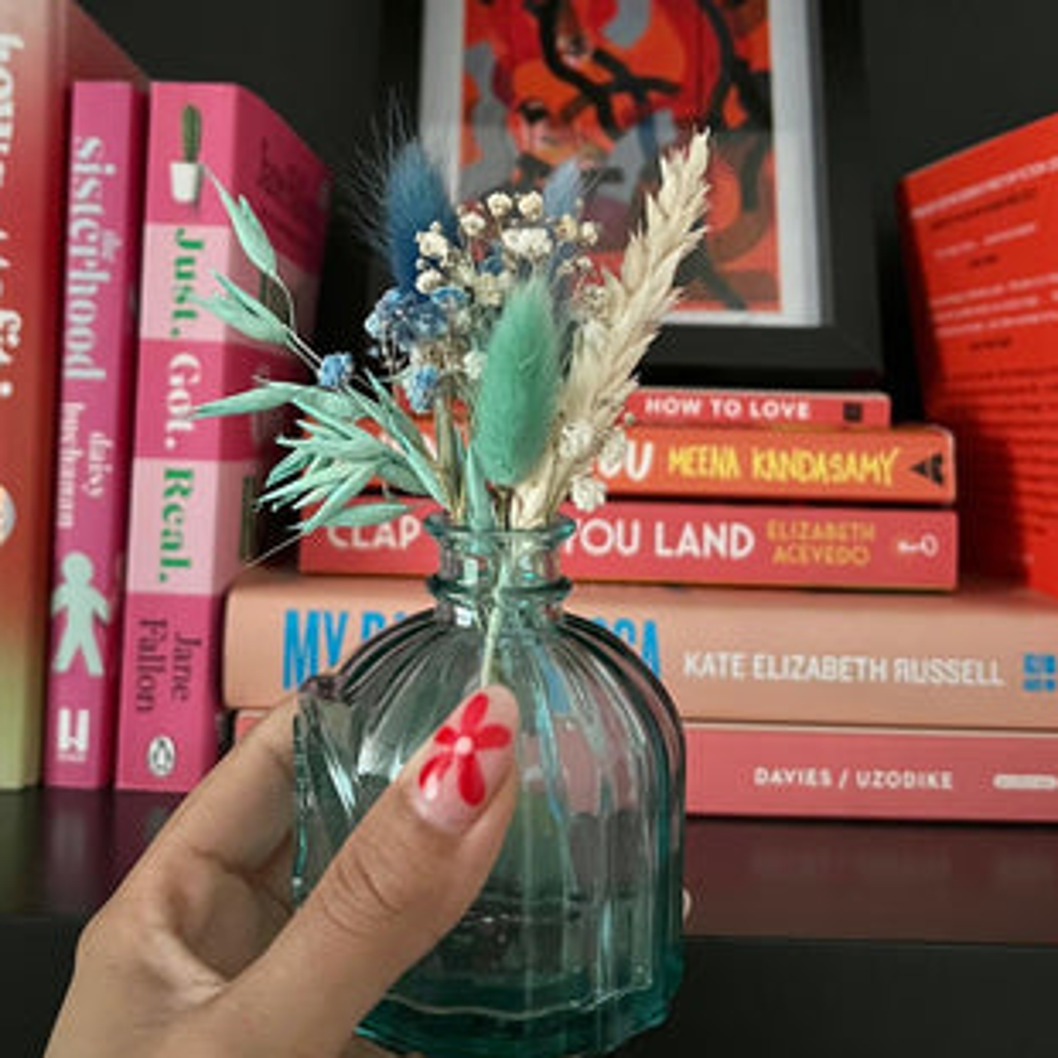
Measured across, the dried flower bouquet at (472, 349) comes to 9.7 centimeters.
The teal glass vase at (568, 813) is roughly 7.4 centimeters across.
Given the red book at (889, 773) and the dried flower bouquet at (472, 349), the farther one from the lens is the red book.
